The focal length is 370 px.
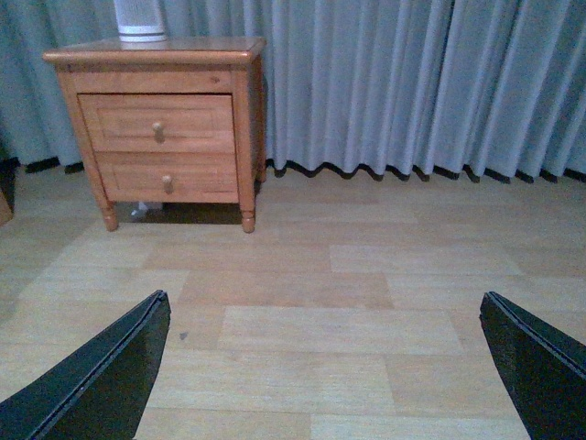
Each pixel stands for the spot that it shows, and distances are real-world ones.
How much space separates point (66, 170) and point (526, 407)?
169.4 cm

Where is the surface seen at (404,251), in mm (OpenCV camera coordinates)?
(320, 79, 1051)

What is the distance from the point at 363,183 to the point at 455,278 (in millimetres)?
565

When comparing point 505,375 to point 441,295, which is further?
point 441,295

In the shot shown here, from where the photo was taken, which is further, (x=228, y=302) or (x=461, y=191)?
(x=461, y=191)

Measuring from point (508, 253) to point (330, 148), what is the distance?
0.640 metres

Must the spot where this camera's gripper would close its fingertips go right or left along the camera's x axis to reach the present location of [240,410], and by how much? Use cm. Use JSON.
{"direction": "left", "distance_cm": 10.0}

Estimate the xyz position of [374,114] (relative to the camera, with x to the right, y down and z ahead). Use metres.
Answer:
(0.263, -0.359, 1.186)

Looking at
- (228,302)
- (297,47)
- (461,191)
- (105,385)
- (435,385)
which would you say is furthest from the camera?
(461,191)

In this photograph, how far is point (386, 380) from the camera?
686mm

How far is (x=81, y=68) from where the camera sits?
2.788 ft

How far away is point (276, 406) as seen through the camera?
0.638 m

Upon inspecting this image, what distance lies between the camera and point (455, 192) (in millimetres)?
1353

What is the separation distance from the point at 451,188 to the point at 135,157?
110.3 centimetres

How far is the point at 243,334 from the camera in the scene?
0.782 metres

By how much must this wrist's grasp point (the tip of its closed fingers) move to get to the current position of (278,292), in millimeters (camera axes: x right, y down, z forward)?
(-44, 146, 798)

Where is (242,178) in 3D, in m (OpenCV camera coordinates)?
(-0.136, -0.122, 0.970)

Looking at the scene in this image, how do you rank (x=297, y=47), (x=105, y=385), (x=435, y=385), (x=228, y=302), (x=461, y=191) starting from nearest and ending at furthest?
(x=105, y=385) < (x=435, y=385) < (x=228, y=302) < (x=297, y=47) < (x=461, y=191)

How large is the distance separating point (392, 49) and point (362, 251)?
603 mm

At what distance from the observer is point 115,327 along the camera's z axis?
82 millimetres

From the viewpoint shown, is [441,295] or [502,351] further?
[441,295]

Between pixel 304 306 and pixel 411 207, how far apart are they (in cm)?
60.6

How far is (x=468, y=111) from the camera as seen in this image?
3.768 feet

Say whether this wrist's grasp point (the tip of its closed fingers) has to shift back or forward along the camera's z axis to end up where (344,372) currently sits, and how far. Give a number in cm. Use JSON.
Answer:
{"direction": "forward", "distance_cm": 60.0}

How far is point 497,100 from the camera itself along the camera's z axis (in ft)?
3.710

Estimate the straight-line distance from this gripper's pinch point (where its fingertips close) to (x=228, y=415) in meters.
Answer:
0.614

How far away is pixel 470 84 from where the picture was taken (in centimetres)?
111.4
